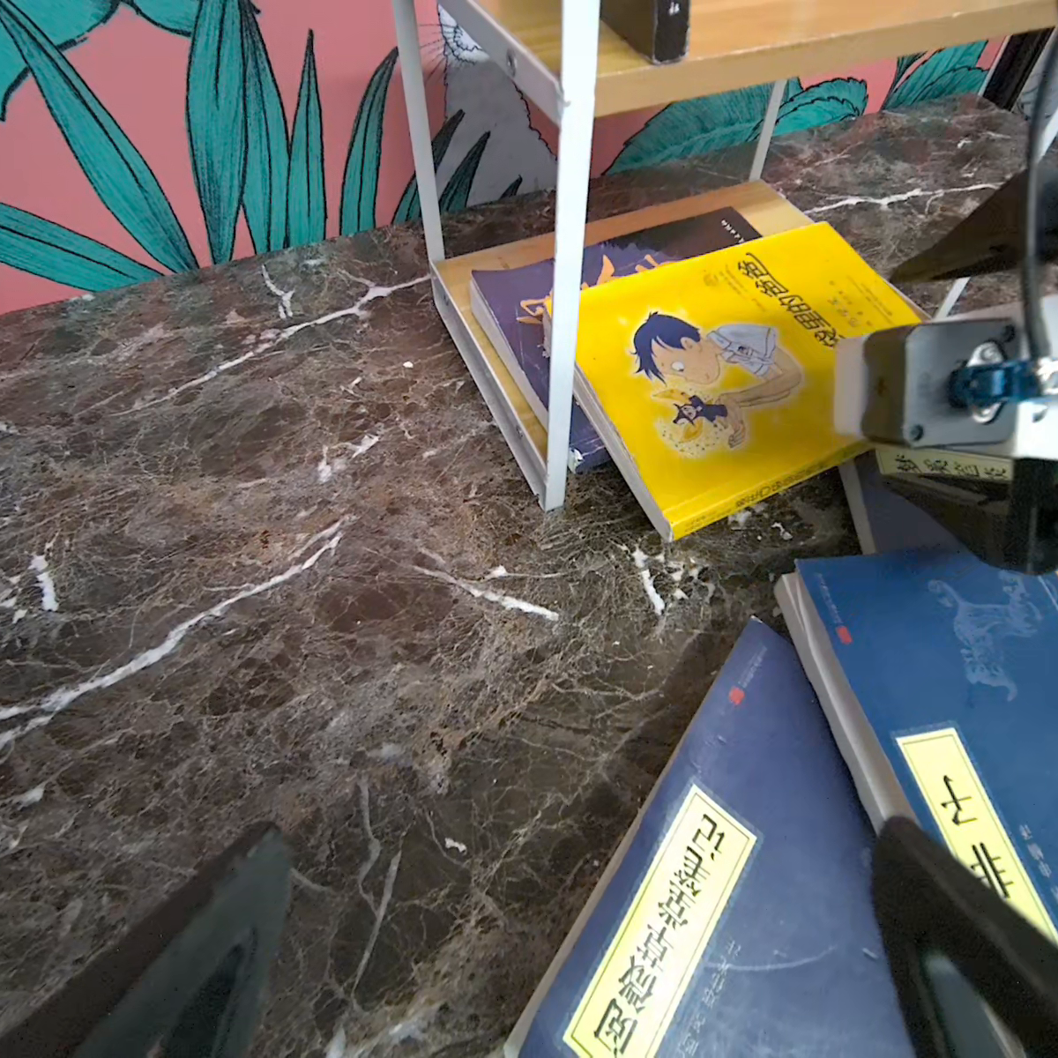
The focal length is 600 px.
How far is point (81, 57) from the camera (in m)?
0.373
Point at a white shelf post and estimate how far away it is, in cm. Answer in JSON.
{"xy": [572, 174], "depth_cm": 20.3}
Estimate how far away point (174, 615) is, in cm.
30.7
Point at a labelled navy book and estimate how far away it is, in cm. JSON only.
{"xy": [995, 736], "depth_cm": 23.8}
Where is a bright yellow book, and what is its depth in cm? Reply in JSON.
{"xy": [708, 339], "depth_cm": 33.6}
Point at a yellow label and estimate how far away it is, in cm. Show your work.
Location: (643, 975)
Endpoints: (625, 914), (702, 952)
Apparent size = sqrt((702 - 625)**2 + (952 - 914)**2) = 86 px
Real size ~ 3.1 cm
Distance = focal length * real size / apparent size = 600 * 3.1 / 86 = 21.6 cm
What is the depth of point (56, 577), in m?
0.317
